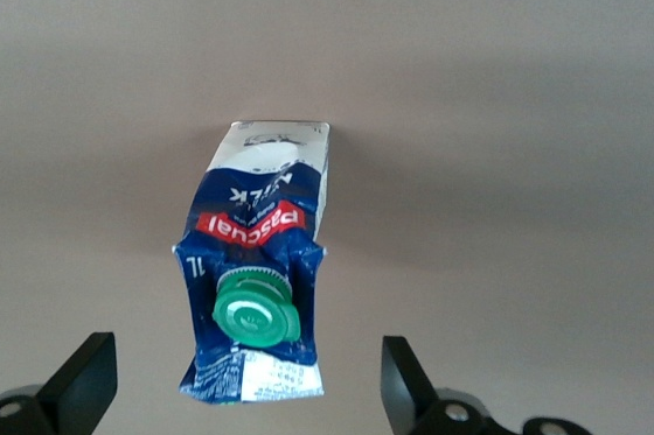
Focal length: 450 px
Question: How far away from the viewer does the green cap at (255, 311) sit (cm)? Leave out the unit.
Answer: 17.0

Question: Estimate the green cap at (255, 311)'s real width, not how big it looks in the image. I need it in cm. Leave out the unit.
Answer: 3.1

